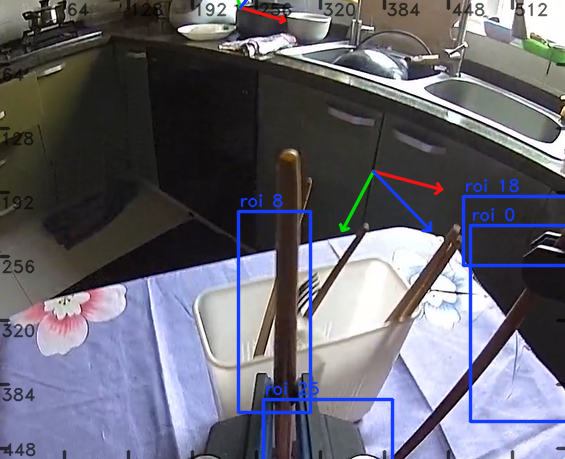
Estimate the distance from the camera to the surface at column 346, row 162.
Approximately 104 cm.
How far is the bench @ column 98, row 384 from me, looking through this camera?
Approximately 37 cm.
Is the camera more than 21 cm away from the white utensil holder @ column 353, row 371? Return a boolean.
True
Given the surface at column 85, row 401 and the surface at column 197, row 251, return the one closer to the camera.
The surface at column 85, row 401.
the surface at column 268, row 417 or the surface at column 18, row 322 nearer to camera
The surface at column 268, row 417.
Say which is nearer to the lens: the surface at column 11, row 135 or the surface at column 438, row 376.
The surface at column 438, row 376.
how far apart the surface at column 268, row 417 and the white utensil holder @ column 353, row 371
Approximately 19 cm.
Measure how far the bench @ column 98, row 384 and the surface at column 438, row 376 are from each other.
Approximately 36 cm.
